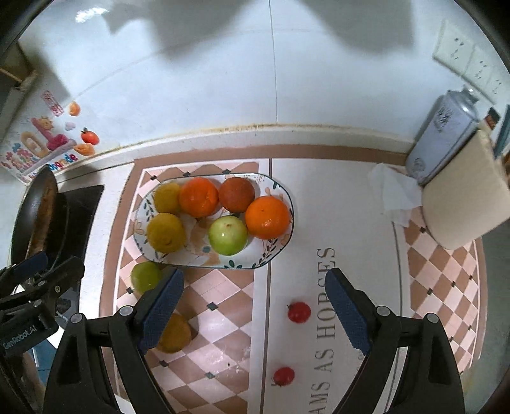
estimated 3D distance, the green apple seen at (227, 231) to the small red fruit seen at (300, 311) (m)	0.143
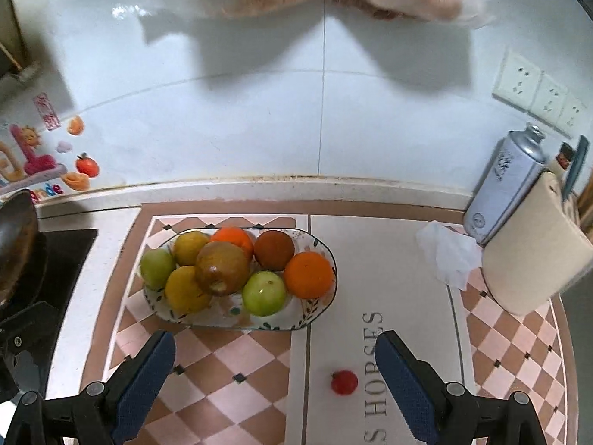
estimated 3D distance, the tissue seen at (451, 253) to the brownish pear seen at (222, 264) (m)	0.360
